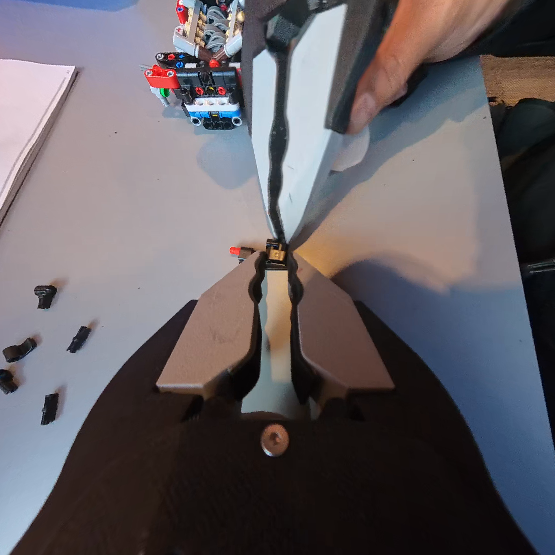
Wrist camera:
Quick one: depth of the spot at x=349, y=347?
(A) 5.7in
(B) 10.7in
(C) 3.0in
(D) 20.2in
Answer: (C)
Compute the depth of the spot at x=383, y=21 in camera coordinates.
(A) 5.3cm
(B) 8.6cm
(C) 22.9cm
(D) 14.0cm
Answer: (B)
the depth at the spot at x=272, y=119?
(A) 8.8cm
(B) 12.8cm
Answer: (B)
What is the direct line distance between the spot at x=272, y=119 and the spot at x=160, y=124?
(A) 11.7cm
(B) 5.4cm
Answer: (A)
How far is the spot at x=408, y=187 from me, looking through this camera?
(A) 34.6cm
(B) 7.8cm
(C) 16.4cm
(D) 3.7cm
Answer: (C)
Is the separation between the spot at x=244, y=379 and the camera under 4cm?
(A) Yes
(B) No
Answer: (B)
